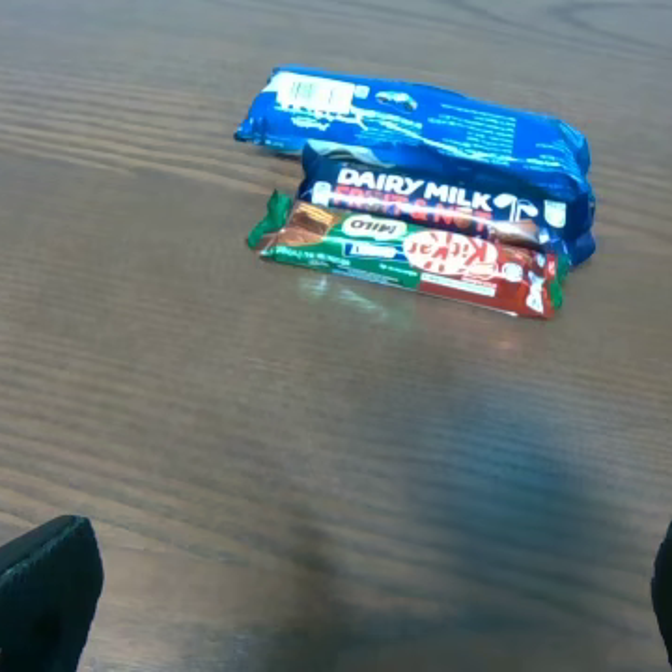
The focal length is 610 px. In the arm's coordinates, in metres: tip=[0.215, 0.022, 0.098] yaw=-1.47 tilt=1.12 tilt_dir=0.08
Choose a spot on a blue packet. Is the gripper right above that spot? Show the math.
Blue packet: at (428, 129)
Going straight down, the gripper lands: below the picture
Gap right in the picture: about 0.030 m
Gap up in the picture: about 0.224 m
Picture right, in the arm's axes = (cos(yaw), sin(yaw)) = (cos(-1.47), sin(-1.47)) = (0.101, -0.995)
Picture up, in the arm's axes = (-sin(yaw), cos(yaw)) = (0.995, 0.101)
Move = gap right * picture right + gap up * picture up = 0.030 * (0.101, -0.995) + 0.224 * (0.995, 0.101) = (0.226, -0.007) m
New position = tip + move = (0.215, 0.022) + (0.226, -0.007) = (0.441, 0.015) m
Length of the move = sqrt(0.226^2 + (-0.007)^2) = 0.226 m
Lined up (within 0.02 m)? 0.226 >= 0.02, so no
